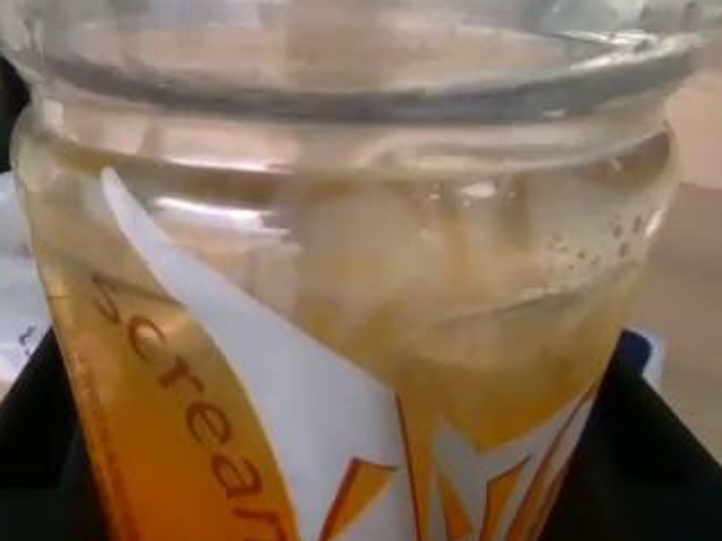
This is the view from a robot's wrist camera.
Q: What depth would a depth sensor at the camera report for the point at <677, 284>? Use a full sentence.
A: The picture puts the point at <677, 284> at a depth of 481mm.
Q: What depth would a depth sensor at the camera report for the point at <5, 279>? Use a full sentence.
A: The picture puts the point at <5, 279> at a depth of 354mm.
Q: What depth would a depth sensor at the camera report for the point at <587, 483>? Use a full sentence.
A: The picture puts the point at <587, 483> at a depth of 86mm.
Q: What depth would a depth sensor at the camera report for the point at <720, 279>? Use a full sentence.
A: The picture puts the point at <720, 279> at a depth of 482mm.
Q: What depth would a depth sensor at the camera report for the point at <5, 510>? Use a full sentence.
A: The picture puts the point at <5, 510> at a depth of 72mm.
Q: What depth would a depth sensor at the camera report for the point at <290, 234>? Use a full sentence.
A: The picture puts the point at <290, 234> at a depth of 63mm.
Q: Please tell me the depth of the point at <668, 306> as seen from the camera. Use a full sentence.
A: The camera depth at the point at <668, 306> is 461mm.
